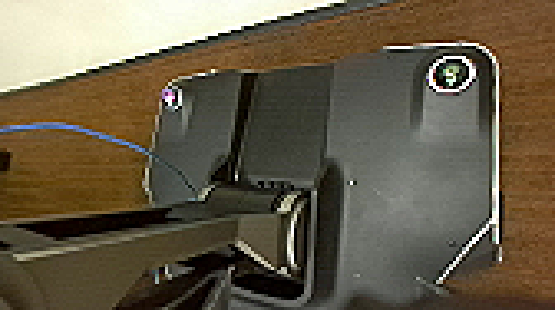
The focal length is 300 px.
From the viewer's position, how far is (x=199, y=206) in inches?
16.50

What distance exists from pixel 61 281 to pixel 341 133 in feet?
1.291

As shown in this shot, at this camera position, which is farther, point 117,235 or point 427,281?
point 427,281

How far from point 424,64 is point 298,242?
315mm

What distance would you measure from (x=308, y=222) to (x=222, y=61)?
0.612m

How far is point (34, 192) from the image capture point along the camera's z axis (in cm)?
124.4

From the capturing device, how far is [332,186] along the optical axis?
46.3 cm

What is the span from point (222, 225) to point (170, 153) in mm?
391

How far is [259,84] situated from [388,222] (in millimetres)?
372

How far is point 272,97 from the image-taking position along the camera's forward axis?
1.977ft

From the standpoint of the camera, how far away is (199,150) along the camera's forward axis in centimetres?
61.2

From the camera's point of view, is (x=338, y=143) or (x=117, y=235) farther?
(x=338, y=143)

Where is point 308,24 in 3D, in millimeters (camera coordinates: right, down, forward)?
(85, -346, 791)

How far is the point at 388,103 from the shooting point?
0.451 meters

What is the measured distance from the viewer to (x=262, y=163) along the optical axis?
22.50 inches

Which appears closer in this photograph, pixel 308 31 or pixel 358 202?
pixel 358 202

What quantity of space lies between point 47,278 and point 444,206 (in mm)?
421

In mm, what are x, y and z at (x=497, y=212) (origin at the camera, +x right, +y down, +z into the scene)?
(274, 72, 371)

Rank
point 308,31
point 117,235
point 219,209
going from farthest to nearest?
point 308,31, point 219,209, point 117,235

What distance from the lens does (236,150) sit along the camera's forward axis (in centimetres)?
58.7

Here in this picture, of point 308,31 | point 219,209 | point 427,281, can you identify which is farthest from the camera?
point 308,31

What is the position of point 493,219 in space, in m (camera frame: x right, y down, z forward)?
(0.270, 0.081, 0.372)

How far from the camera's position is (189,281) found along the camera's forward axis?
0.843ft
